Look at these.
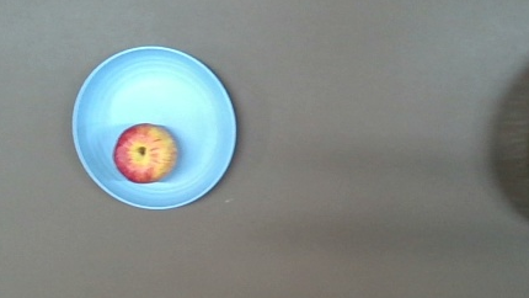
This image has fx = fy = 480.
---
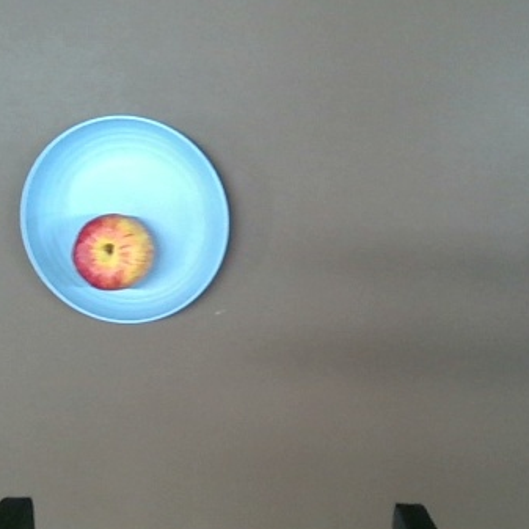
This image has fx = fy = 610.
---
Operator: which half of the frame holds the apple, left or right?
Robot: Left.
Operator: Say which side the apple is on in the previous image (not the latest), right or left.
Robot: Left.
